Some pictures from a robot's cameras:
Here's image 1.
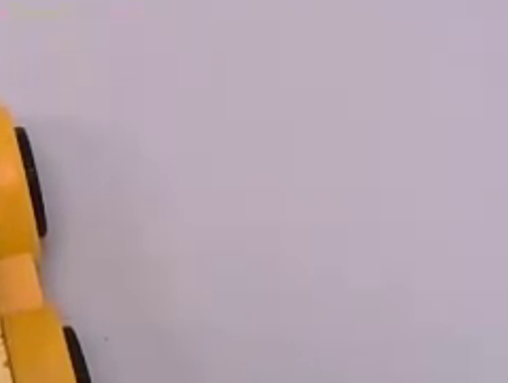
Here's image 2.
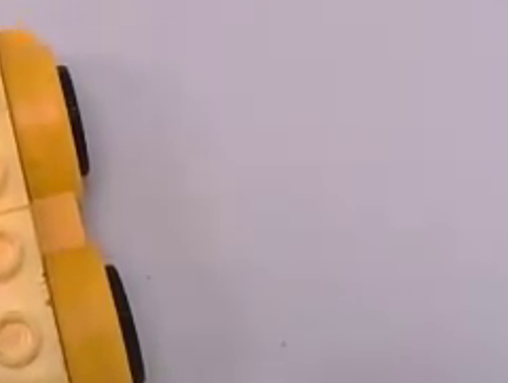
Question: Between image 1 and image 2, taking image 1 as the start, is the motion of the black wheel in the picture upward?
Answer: yes

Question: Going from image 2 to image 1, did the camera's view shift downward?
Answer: no

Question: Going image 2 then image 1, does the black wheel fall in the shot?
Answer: yes

